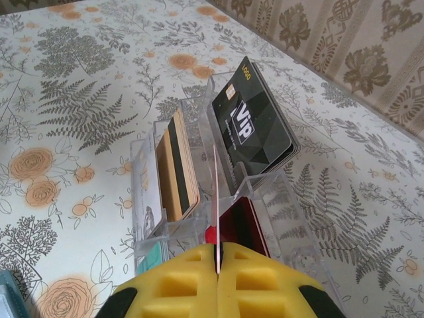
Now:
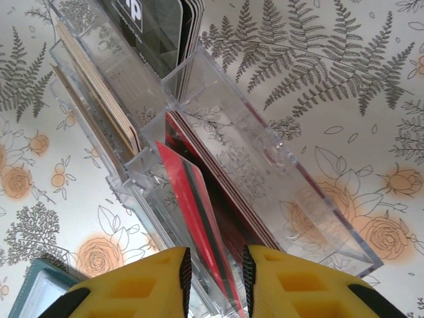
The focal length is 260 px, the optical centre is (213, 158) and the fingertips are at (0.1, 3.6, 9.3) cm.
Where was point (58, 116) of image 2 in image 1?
[114, 162]
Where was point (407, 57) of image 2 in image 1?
[397, 254]
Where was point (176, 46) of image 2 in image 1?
[269, 162]
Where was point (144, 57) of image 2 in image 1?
[230, 158]
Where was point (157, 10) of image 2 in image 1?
[267, 138]
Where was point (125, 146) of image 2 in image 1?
[172, 210]
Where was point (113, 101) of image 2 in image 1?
[193, 172]
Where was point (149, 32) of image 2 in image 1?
[248, 146]
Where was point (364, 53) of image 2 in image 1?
[366, 235]
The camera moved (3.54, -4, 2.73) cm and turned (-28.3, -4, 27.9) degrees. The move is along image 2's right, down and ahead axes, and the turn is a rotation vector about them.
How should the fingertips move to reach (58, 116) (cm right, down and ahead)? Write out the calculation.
Same point in image 1: (114, 162)
Lens distortion: small
With the camera's turn undone = (114, 162) rotated by (28.3, 4, -27.9) degrees = (109, 78)
Parallax in x = 109 - 58 = 51 px
Pixels from centre = 109 - 213 = -104 px
Depth = (focal length * move right - pixels from centre * move ahead) / parallax = (260 * 3.54 - (-104) * 2.73) / 51 = (920.4 - (-283.92)) / 51 = 1204.32 / 51 = 23.6 cm
Right of the camera: about -14.3 cm
Down from the camera: about -3.9 cm
Offset = (right, down, depth) - fingertips = (-14.3, -3.9, 23.6) - (0.1, 3.6, 9.3) = (-14.4, -7.5, 14.3) cm
Between the fingers? no
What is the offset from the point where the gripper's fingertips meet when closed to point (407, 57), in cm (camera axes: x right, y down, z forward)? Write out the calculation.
Same point in image 1: (397, 254)
Lens distortion: small
With the camera's turn undone = (397, 254) rotated by (28.3, 4, -27.9) degrees = (425, 18)
Parallax in y = 18 - 57 = -39 px
Pixels from centre = 18 - 158 = -140 px
Depth = (focal length * move down - pixels from centre * move ahead) / parallax = (260 * (-4) - (-140) * 2.73) / (-39) = (-1040 - (-382.2)) / (-39) = -657.8 / (-39) = 16.9 cm
Right of the camera: about 12.8 cm
Down from the camera: about -6.7 cm
Offset = (right, down, depth) - fingertips = (12.8, -6.7, 16.9) - (0.1, 3.6, 9.3) = (12.7, -10.3, 7.6) cm
Between the fingers? no
